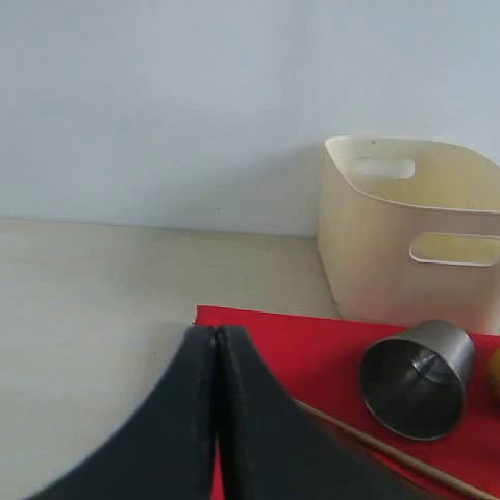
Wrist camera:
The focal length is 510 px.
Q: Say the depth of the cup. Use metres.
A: That's 0.411 m.
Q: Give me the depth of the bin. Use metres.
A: I'd say 0.429 m.
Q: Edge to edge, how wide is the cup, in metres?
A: 0.076 m or so.
